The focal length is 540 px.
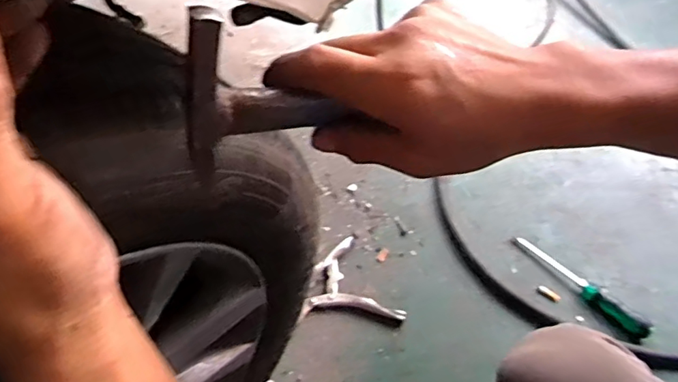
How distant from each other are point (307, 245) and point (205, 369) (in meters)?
0.168

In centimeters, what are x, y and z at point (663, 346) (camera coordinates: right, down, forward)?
(53.7, 25.7, 89.9)

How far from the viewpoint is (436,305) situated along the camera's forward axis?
0.913 metres

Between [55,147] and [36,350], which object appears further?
[55,147]

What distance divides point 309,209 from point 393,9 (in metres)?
1.102

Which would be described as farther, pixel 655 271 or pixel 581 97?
pixel 655 271

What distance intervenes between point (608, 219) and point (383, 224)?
0.457 m

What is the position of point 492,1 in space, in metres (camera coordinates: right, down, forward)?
(0.447, -0.550, 1.579)

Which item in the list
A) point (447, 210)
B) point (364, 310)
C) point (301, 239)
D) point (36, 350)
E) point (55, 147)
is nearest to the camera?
point (36, 350)

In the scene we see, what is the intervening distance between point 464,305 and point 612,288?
26.3 cm

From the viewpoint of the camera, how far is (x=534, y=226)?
1020mm

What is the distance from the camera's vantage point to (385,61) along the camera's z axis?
25.0cm

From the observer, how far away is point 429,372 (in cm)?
83.3

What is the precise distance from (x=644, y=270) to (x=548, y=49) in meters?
0.906

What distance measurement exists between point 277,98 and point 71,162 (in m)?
0.129

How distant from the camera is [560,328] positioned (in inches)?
18.19

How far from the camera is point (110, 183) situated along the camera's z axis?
0.320 m

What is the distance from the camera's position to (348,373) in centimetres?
82.9

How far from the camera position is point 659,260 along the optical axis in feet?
3.423

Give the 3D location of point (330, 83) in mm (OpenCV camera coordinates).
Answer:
(-4, -52, 264)

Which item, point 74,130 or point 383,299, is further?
point 383,299

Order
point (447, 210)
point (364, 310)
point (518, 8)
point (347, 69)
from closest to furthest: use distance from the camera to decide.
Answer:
1. point (347, 69)
2. point (364, 310)
3. point (447, 210)
4. point (518, 8)

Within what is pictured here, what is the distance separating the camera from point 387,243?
981 millimetres
